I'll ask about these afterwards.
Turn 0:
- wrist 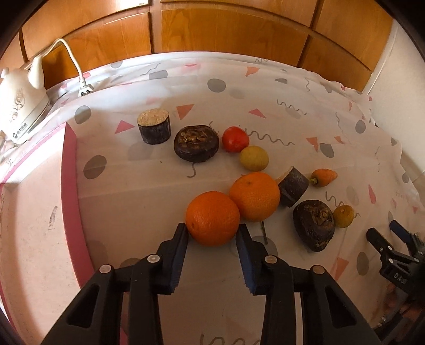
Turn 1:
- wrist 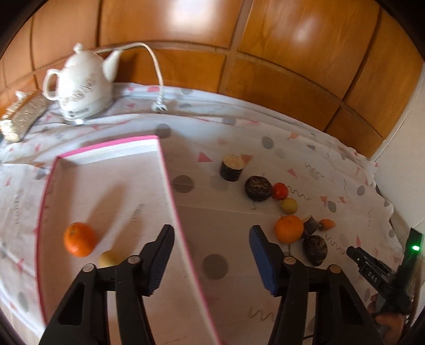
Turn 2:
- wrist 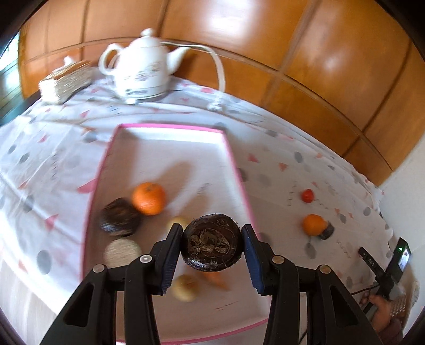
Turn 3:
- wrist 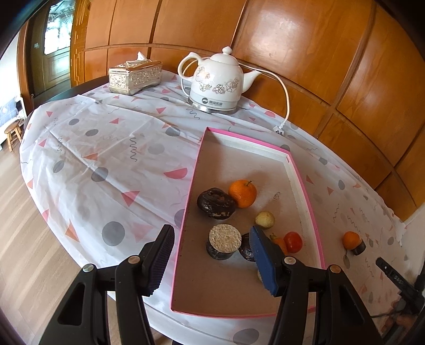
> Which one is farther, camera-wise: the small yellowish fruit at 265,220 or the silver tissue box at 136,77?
the silver tissue box
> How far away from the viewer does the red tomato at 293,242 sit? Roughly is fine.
roughly 18 centimeters
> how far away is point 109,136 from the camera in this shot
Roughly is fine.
roughly 27 centimeters
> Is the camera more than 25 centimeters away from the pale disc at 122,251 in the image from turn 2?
nope
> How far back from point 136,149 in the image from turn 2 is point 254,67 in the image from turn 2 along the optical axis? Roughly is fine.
roughly 12 centimeters
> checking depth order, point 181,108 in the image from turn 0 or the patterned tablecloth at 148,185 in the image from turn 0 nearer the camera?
the patterned tablecloth at 148,185 in the image from turn 0
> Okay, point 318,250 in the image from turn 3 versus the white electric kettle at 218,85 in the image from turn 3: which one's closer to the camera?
point 318,250 in the image from turn 3
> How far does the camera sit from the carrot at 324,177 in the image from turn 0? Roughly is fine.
roughly 15 centimeters
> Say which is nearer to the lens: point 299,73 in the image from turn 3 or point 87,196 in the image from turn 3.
point 87,196 in the image from turn 3
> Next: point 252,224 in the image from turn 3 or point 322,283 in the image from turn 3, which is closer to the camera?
point 322,283 in the image from turn 3
